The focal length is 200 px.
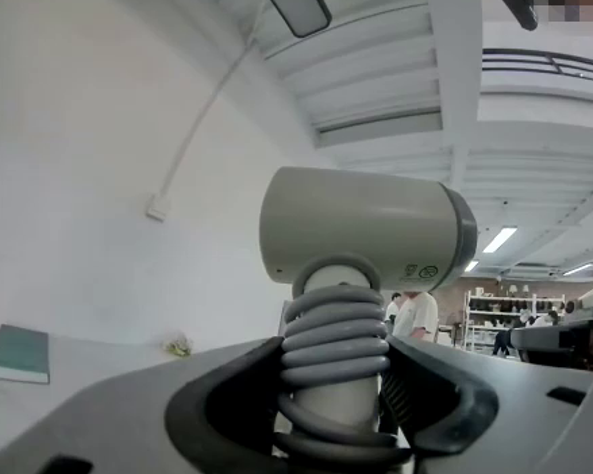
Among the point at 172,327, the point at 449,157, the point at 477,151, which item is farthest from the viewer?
the point at 449,157

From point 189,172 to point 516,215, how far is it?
3.933 metres

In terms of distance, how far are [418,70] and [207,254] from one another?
1.761 meters

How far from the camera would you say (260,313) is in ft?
4.404

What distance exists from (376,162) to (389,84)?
1.013 meters

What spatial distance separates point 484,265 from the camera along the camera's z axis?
4.106m

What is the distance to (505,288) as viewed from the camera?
3852 millimetres

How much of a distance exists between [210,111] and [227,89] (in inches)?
8.27

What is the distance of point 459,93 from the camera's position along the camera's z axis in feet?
2.836

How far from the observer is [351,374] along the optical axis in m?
0.064

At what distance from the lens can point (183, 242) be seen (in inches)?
36.94

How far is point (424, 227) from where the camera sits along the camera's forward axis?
86 millimetres

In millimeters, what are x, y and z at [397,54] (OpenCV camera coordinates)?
(617, -1228, 976)

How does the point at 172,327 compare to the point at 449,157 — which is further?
the point at 449,157

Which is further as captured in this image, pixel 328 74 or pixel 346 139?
pixel 346 139

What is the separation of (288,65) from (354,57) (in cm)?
49.7

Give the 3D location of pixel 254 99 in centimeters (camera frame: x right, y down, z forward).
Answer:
(-30.8, -92.6, 124.4)

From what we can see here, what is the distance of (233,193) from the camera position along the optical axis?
1170 mm

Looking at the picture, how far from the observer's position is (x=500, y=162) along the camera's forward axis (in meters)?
1.400

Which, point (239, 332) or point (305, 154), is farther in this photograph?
point (305, 154)

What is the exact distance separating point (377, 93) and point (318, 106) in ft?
1.749

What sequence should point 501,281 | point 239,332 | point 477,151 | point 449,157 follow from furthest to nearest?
1. point 501,281
2. point 449,157
3. point 477,151
4. point 239,332

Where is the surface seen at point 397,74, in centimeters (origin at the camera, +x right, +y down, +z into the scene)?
(66.5, -115.7, 109.7)
